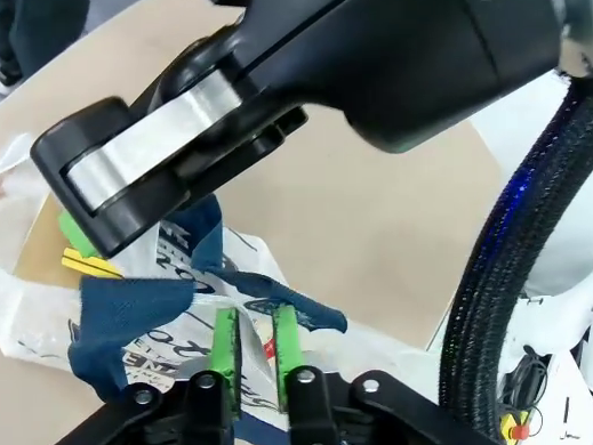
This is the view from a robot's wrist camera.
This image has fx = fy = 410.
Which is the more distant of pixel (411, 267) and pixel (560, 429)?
pixel (560, 429)
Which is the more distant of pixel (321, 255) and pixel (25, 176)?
pixel (321, 255)
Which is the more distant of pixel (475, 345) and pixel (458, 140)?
pixel (458, 140)
